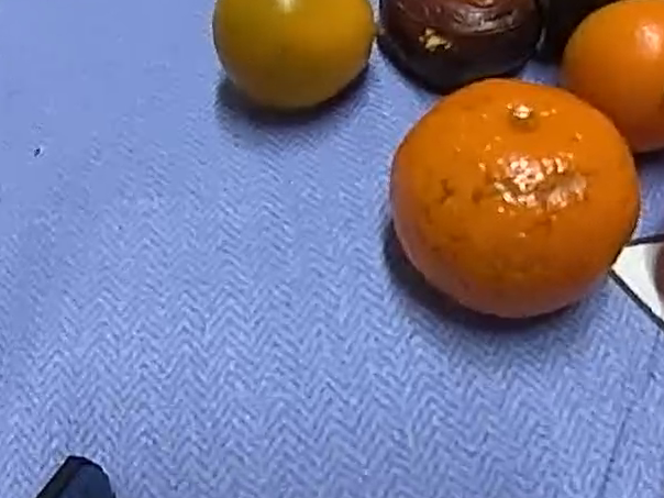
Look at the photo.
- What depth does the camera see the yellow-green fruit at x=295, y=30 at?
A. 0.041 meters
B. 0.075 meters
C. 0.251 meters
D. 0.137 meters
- D
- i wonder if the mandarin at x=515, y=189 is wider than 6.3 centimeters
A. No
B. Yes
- A
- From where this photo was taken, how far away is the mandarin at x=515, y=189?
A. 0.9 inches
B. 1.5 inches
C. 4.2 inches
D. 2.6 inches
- C
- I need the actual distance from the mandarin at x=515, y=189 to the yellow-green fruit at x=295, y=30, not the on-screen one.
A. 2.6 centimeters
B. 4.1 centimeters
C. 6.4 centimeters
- C
